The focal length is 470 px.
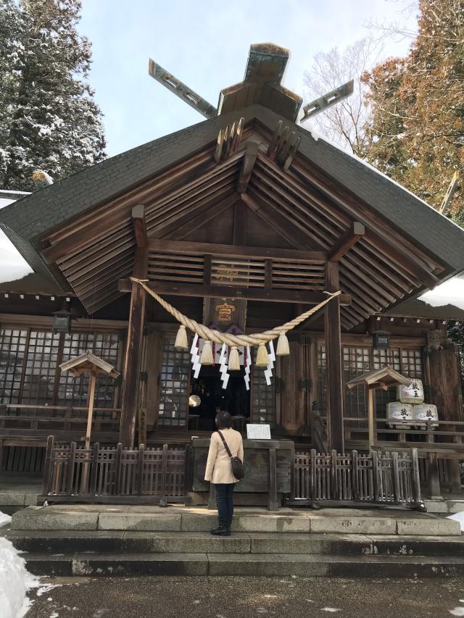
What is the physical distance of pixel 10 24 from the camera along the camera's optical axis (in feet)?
71.5

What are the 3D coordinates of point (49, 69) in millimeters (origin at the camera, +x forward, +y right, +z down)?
(22375, -8766, -11503)

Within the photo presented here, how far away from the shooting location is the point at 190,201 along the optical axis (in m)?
8.23

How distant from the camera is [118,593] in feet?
14.5

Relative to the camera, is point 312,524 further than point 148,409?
No

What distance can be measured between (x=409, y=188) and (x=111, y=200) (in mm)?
17022

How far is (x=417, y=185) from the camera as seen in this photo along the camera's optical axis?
19.1 m

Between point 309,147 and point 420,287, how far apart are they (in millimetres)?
2981

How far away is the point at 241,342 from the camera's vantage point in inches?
302

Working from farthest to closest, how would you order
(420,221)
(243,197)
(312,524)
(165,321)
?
(165,321) > (243,197) > (420,221) > (312,524)

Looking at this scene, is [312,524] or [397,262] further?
[397,262]

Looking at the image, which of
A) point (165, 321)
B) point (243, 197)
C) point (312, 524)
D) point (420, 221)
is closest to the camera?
point (312, 524)

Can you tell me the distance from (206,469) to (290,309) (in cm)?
562

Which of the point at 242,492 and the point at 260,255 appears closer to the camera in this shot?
the point at 242,492

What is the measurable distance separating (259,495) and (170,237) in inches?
181

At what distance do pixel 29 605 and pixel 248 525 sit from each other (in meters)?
2.64

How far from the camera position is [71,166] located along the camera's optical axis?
71.9 feet

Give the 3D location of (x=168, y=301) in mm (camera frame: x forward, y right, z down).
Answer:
(10516, -1433, -180)

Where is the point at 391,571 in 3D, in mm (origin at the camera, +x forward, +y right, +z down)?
(5266, 1809, 2969)

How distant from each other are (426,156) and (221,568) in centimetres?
1679

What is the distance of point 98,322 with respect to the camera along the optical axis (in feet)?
33.8

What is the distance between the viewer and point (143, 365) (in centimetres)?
1011

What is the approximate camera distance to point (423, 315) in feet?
34.4
